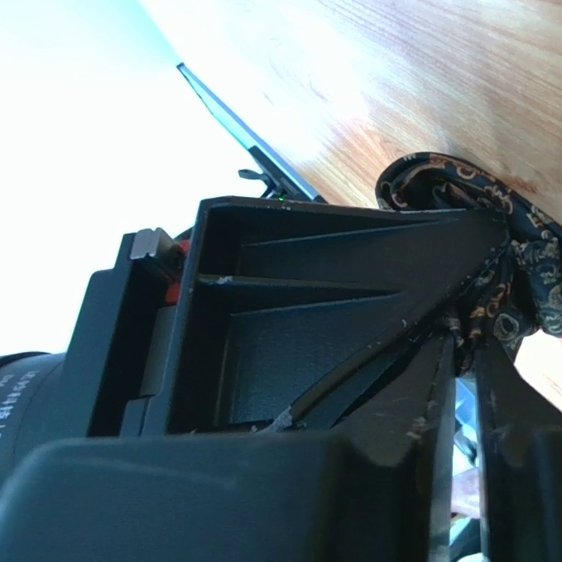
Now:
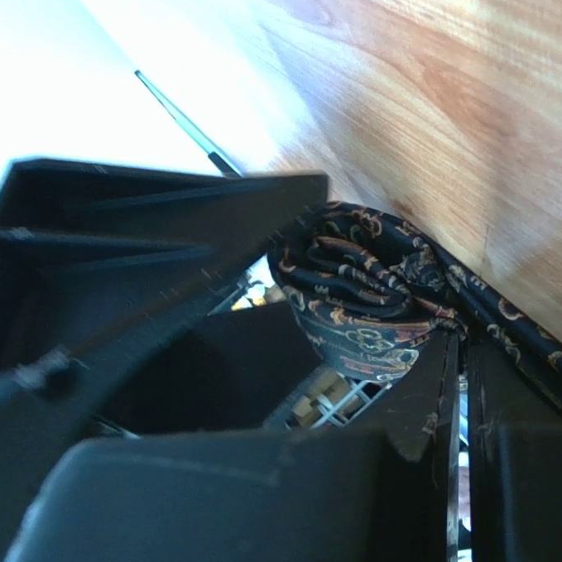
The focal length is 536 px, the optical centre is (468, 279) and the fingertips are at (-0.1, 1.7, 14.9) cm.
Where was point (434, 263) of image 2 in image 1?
[557, 257]
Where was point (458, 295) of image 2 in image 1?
out of view
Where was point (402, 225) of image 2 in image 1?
[532, 212]
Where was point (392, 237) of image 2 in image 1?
[519, 224]
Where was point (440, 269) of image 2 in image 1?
out of view
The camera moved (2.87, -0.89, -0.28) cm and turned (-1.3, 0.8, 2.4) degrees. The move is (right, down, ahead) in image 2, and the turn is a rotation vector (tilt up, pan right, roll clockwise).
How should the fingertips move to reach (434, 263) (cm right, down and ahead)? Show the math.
Match in image 1: (557, 257)
Lens distortion: small
Without the rotation = (557, 257) rotated by (1.3, -0.8, -2.4) degrees = (548, 241)
Parallax in x = 548 - 434 = 114 px
Pixels from centre = 548 - 468 = 80 px
Depth = (focal length * move right - pixels from centre * move ahead) / parallax = (536 * 2.87 - 80 * (-0.28)) / 114 = (1538.32 - (-22.4)) / 114 = 1560.72 / 114 = 13.7 cm
Right of the camera = (x - centre x) * depth / focal length = (434 - 468) * 13.7 / 536 = -0.9 cm
Down from the camera = (y - centre y) * depth / focal length = (263 - 279) * 13.7 / 536 = -0.4 cm
From the fingertips = (right, down, depth) - fingertips = (-0.9, -0.4, 13.7) - (-0.1, 1.7, 14.9) = (-0.8, -2.1, -1.2) cm
Between the fingers? no
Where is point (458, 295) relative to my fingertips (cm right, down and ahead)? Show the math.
Match in image 1: out of view, so can't triangulate
Depth by eye: about 13.8 cm
Right of the camera = (x - centre x) * depth / focal length = (458 - 468) * 13.8 / 536 = -0.3 cm
Down from the camera = (y - centre y) * depth / focal length = (295 - 279) * 13.8 / 536 = 0.4 cm
From the fingertips = (right, down, depth) - fingertips = (-0.3, 0.4, 13.8) - (-0.1, 1.7, 14.9) = (-0.2, -1.3, -1.1) cm
Between the fingers? maybe
